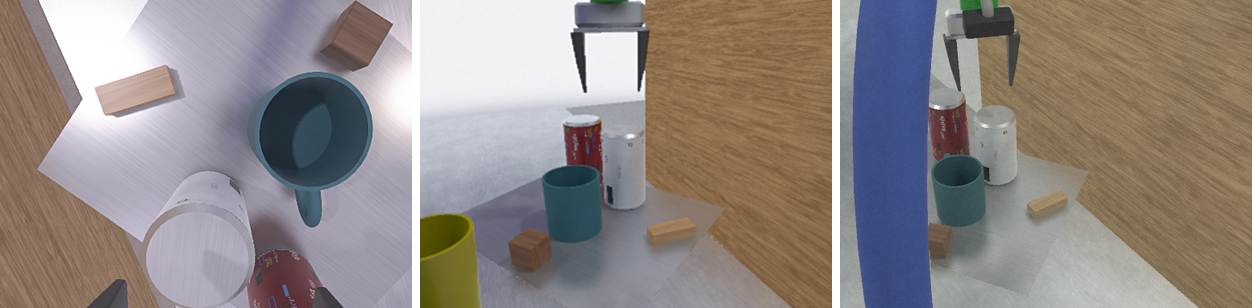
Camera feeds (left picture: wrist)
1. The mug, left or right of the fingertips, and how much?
76 millimeters right, more or less.
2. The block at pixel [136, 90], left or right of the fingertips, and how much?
73 millimeters left, more or less.
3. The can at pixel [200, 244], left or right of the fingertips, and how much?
13 millimeters left, more or less.
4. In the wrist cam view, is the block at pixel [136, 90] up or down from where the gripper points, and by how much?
I'd say 78 millimeters up.
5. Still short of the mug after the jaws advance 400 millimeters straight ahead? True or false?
False
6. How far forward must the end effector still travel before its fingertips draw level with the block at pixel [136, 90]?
170 millimeters or so.
